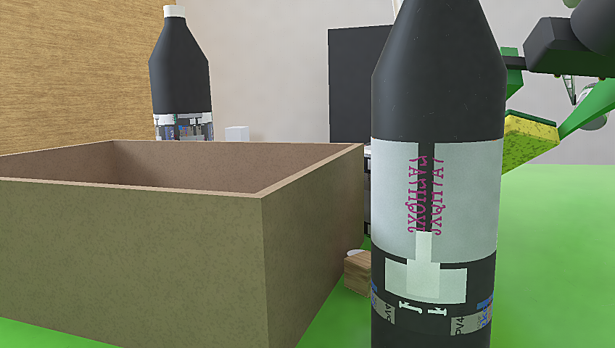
Looking at this photo, would you say the point at (53, 303) is nearer to the camera than the point at (368, 165)? Format: JSON
Answer: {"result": true}
The point at (398, 6) nearer to the lens than the point at (489, 138)? Format: JSON
Answer: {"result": false}
What distance separates the point at (138, 309) from the camera in inches? Format: JSON
Answer: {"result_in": 11.0}
From the camera, how far is the point at (436, 221) in inches? Format: JSON
Answer: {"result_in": 8.5}
Can you tell how far the point at (379, 77) is from the camera in inches? Format: JSON
Answer: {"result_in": 8.9}
